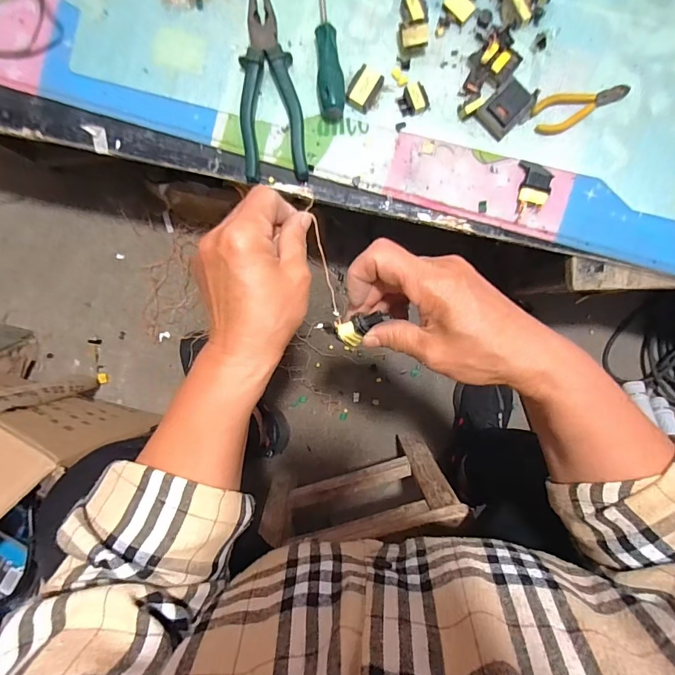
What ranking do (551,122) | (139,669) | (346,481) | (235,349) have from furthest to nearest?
(346,481), (551,122), (235,349), (139,669)

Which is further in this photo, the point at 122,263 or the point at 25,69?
the point at 122,263

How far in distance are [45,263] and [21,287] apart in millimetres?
62

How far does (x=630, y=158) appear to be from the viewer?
462 millimetres

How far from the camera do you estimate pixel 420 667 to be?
0.645 ft

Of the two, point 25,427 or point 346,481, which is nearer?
point 25,427

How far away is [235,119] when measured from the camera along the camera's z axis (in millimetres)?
491

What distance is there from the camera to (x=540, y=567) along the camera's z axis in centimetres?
25.1

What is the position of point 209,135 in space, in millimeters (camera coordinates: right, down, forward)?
(-148, -234, 496)

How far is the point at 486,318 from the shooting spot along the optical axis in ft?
0.80

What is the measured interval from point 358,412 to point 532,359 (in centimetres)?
55.0

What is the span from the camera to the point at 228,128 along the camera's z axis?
492 millimetres

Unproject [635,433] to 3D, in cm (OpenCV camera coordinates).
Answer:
(18.3, 5.9, 24.9)

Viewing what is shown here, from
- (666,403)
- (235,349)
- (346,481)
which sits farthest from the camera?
(666,403)

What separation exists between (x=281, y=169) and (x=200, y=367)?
0.987 ft

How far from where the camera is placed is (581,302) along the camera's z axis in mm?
754

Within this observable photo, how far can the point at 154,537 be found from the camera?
263mm

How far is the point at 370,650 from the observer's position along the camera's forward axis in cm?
20.3

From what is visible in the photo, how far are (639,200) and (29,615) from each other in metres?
0.64

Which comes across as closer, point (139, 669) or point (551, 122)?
point (139, 669)

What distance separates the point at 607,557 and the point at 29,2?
2.534ft

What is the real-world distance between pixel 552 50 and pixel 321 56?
0.26 m

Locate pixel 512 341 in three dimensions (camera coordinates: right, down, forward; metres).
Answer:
(0.105, 0.003, 0.245)
